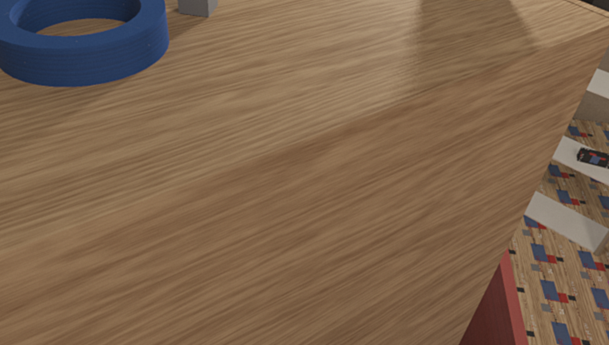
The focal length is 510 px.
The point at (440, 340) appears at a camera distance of 65cm.
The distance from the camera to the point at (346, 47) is 34cm.
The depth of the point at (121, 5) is 34cm.
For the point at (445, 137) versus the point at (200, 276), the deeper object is the point at (445, 137).
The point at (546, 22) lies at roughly 39cm from the camera.
